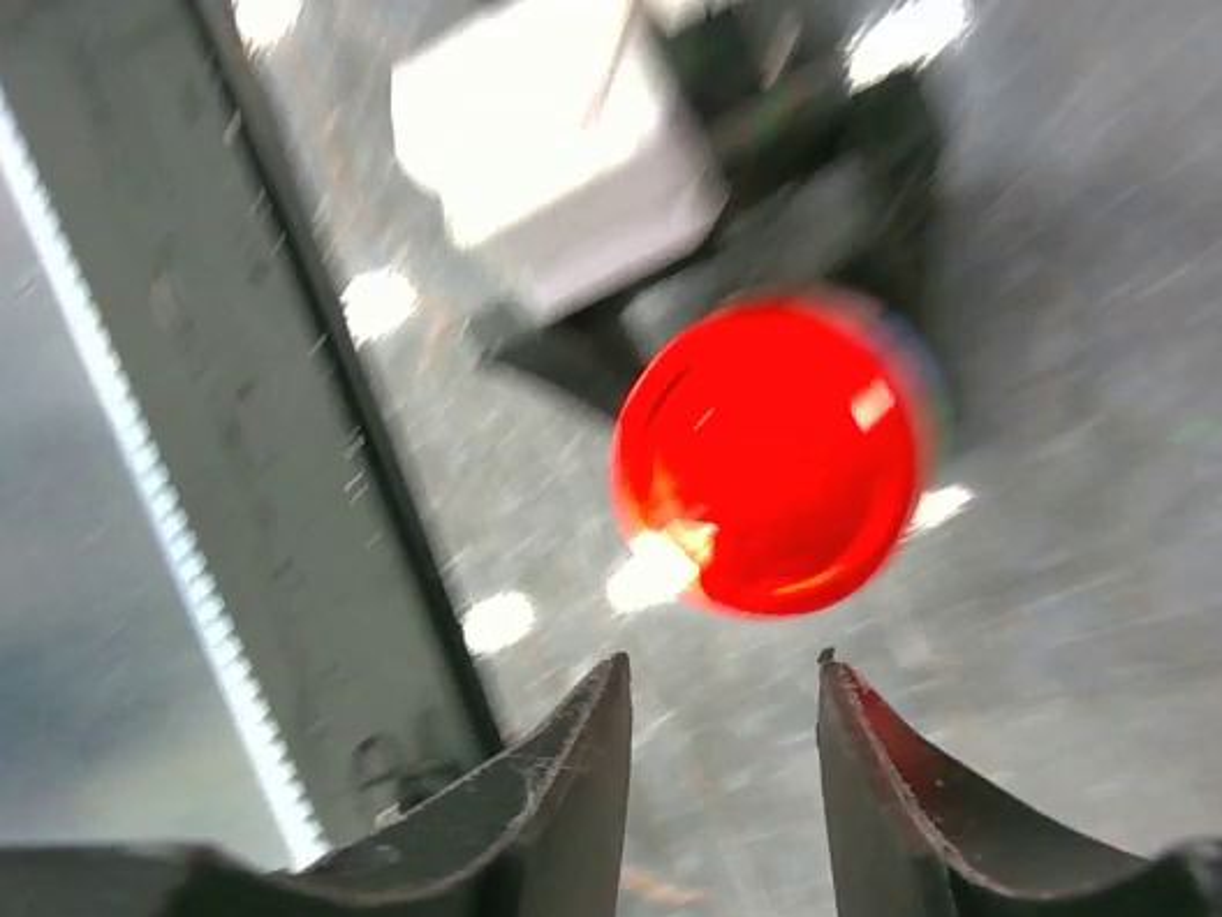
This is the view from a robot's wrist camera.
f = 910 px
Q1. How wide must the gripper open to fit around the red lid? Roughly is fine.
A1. Approximately 6 cm.

